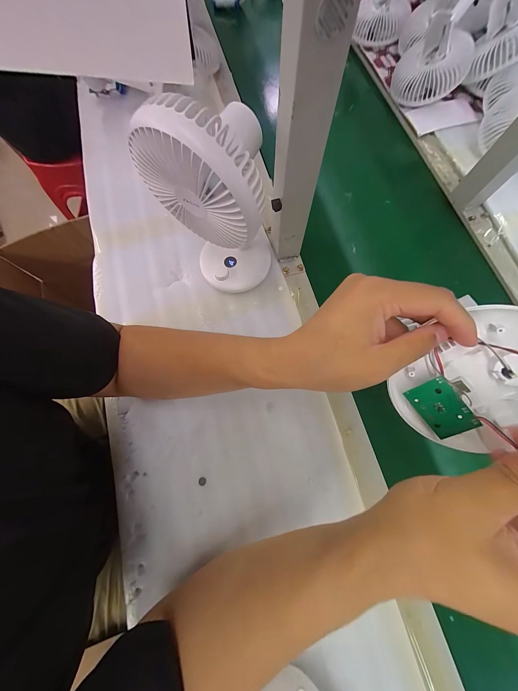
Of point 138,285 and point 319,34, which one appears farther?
point 138,285

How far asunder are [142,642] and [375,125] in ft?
2.776

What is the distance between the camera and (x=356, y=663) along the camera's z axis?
26.1 cm

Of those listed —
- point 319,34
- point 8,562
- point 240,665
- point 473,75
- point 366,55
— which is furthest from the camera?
point 366,55

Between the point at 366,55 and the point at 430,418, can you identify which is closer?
the point at 430,418

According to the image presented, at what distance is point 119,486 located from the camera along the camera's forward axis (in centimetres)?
30.8

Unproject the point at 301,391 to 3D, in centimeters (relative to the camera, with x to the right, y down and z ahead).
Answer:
(5.6, 6.0, 30.5)

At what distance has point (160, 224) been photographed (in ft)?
1.355

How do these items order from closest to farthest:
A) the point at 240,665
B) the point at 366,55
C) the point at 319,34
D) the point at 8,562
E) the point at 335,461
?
the point at 319,34 → the point at 240,665 → the point at 335,461 → the point at 8,562 → the point at 366,55

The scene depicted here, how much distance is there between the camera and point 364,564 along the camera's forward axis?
141 mm

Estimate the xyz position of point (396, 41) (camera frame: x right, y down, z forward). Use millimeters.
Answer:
(285, -630, 484)

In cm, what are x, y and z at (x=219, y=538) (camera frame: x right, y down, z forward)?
(-4.6, 22.5, 27.2)

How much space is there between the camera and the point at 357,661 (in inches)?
10.27

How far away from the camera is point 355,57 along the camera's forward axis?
0.524 metres

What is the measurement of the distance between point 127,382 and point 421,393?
11.31 inches

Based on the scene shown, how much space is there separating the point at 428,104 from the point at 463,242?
0.890ft

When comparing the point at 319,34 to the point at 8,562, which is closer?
the point at 319,34

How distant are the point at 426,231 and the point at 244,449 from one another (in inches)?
20.58

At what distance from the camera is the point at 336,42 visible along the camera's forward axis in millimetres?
159

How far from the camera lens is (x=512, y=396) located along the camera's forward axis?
6.44 inches

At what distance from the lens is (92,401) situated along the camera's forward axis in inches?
18.87

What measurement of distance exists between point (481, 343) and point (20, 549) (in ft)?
2.041

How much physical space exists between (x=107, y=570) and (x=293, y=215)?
2.164 ft
